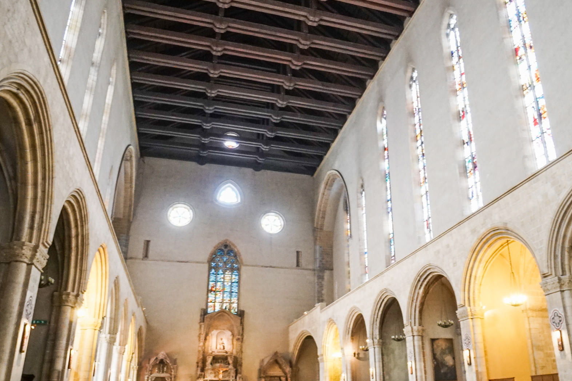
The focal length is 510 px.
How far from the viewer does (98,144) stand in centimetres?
1312

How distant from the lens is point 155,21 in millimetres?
18629

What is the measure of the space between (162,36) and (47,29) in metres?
9.55

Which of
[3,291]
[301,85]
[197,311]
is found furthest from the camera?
[197,311]

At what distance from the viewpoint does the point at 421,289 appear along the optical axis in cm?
1387

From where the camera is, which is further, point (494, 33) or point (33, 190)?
point (494, 33)

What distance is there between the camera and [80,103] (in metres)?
10.7

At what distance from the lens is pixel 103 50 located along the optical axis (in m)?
12.6

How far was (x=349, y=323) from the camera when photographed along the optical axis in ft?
60.3

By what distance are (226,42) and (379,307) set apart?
395 inches

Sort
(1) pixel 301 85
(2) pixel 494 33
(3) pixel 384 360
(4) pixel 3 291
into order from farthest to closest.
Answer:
(1) pixel 301 85 > (3) pixel 384 360 > (2) pixel 494 33 > (4) pixel 3 291

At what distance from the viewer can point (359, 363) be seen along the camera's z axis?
62.3ft

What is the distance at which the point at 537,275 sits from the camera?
1231 cm

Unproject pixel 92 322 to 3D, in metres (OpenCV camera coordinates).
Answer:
(-4.82, 3.36, 13.43)

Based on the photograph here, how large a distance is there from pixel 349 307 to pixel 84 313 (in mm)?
9073

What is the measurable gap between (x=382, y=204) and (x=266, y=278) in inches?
383

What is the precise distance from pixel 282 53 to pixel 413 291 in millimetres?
9220

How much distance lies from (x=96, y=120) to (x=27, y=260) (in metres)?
5.47

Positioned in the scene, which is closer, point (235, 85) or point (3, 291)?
point (3, 291)

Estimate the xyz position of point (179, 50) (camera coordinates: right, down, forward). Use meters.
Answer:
(-3.92, -5.23, 20.31)

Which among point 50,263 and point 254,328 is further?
point 254,328

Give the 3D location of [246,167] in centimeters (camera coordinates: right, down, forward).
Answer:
(-191, -115, 2681)

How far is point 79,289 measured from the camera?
10.8 m
